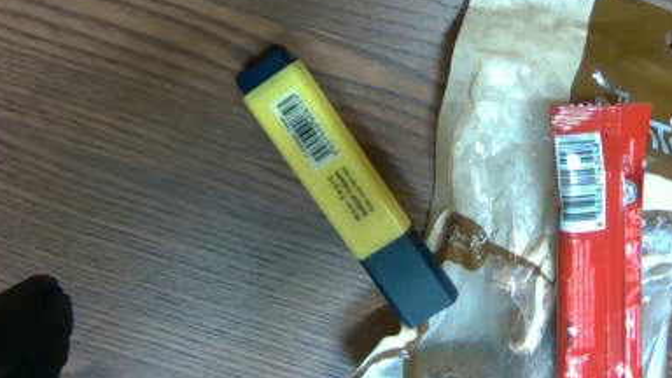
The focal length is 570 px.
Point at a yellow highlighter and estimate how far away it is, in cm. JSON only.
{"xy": [284, 97], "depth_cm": 20.4}
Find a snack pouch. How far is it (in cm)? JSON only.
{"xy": [564, 42], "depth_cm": 20.3}
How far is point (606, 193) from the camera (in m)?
0.187
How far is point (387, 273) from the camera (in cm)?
21.2
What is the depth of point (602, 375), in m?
0.197
